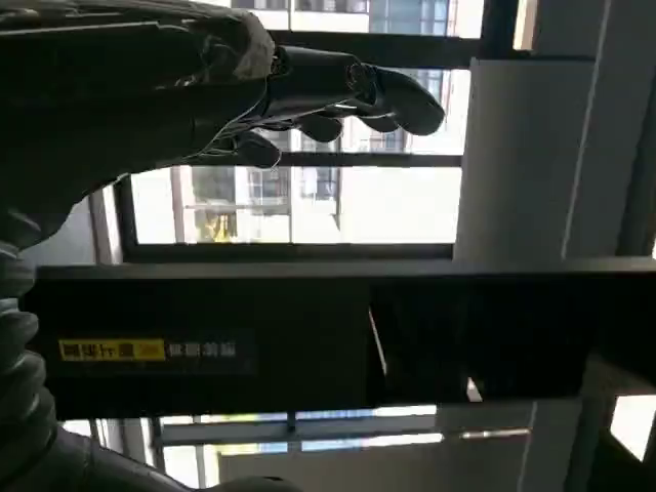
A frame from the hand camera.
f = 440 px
Checking: how far is the spot at pixel (601,165) from my camera right now? Use metres. Leave out the unit.

2.21

camera to the spot at pixel (530,56) distance pls
Use metres. Leave out the unit.

2.08

please estimate depth for the spot at pixel (489,69)
Use metres. Leave out the unit.

2.09

